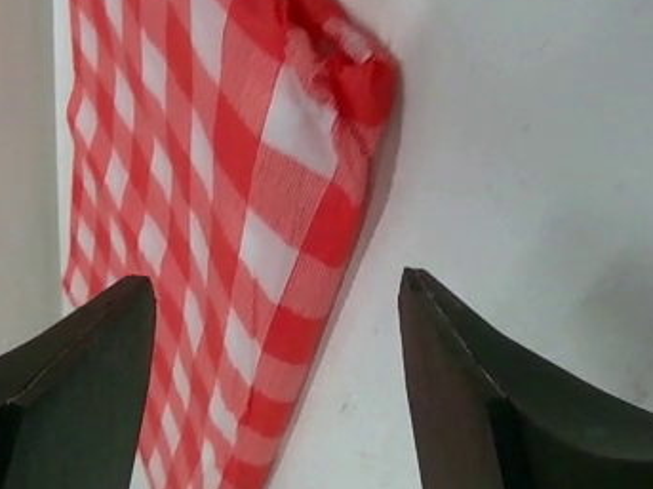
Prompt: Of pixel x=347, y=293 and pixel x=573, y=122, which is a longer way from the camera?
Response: pixel x=347, y=293

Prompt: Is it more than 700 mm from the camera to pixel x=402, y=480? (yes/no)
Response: no

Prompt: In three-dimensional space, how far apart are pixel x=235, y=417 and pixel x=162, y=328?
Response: about 124 mm

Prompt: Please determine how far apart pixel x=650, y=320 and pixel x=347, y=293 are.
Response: about 130 mm

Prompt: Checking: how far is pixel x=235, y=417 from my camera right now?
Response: about 370 mm

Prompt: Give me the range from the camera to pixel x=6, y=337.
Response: about 833 mm

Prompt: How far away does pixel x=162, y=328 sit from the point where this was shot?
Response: about 475 mm

